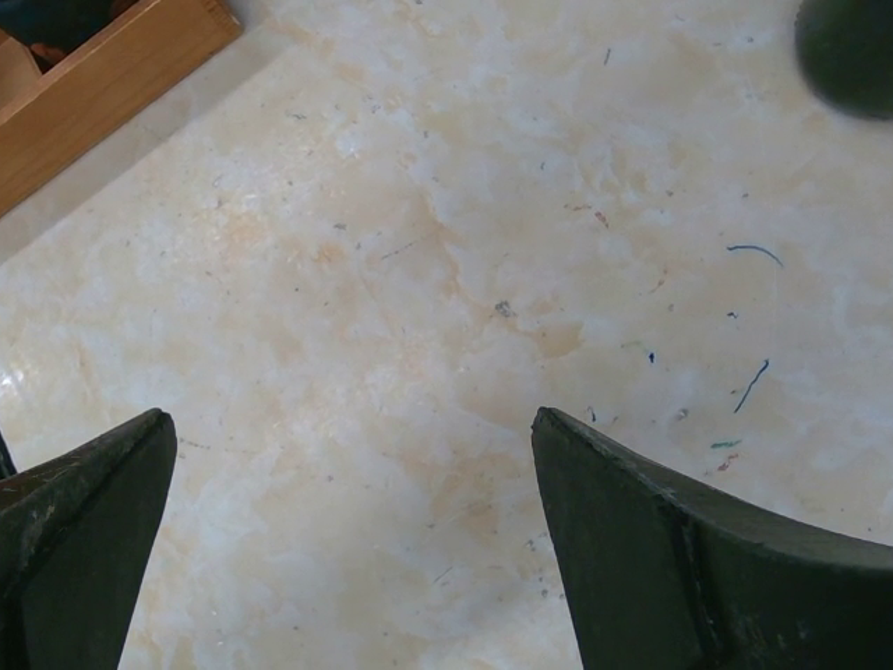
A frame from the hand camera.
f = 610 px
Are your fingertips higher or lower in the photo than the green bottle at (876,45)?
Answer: Lower.
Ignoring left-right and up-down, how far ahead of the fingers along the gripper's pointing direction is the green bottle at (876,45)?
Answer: Approximately 12cm.
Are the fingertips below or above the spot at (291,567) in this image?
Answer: Above.
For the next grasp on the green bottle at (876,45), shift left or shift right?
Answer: Right.
